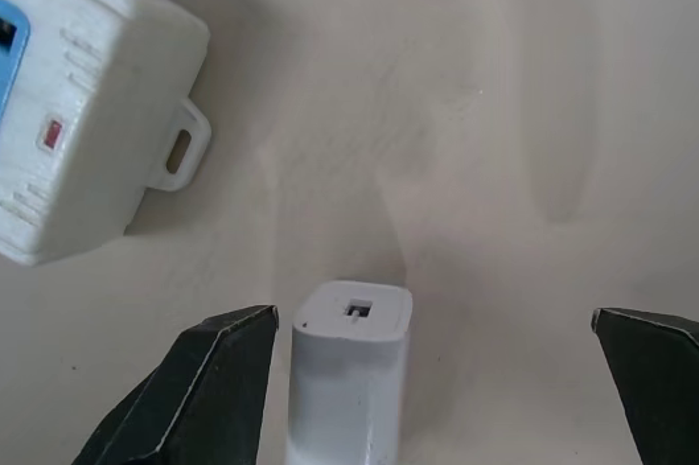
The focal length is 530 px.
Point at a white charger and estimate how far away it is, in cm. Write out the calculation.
Pixel: (352, 324)
Endpoints: (289, 400), (401, 408)
Size in the image = √((401 - 289)² + (408 - 400)²) = 112 px
Real size ≈ 2.2 cm
Depth = focal length · real size / size in the image = 530 · 2.2 / 112 = 10.4 cm
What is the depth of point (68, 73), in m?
0.09
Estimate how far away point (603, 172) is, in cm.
12.3
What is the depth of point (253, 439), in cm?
8.5
